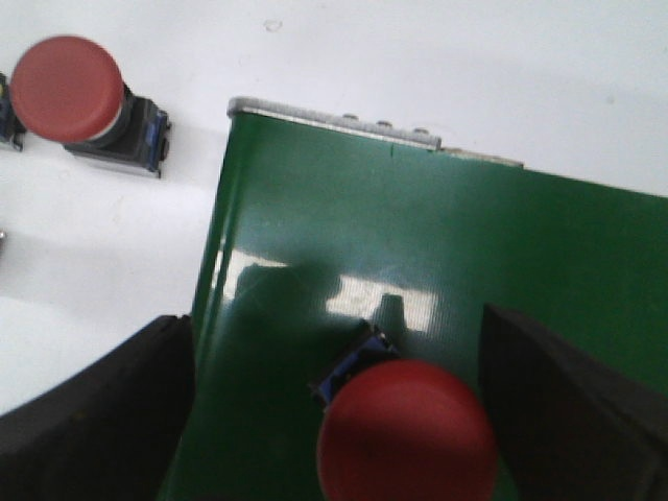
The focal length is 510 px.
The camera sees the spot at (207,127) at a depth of 26 cm.
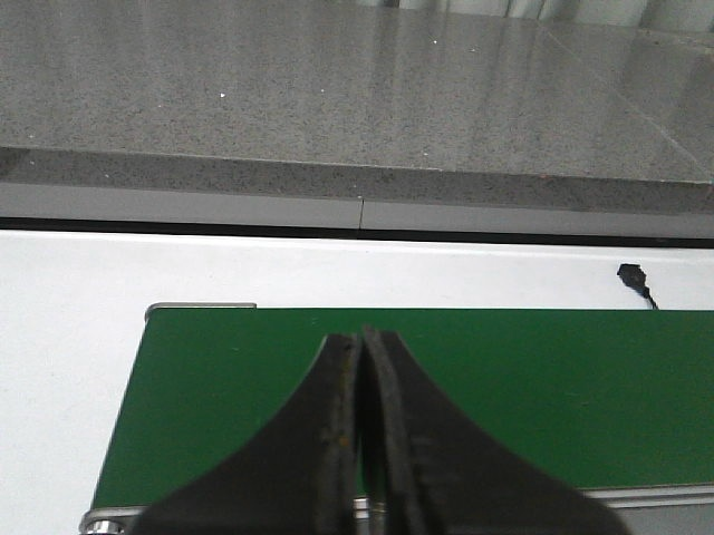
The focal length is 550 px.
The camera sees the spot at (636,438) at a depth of 35 cm.
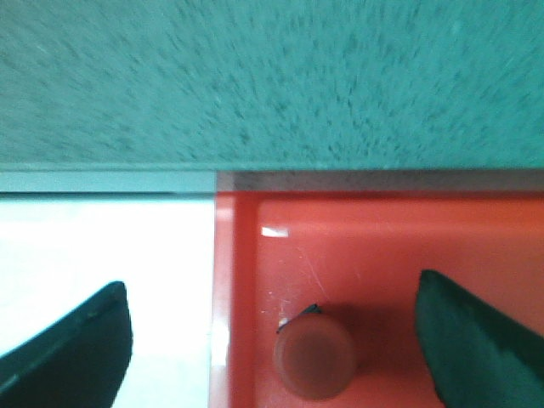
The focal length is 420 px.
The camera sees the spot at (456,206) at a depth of 27 cm.
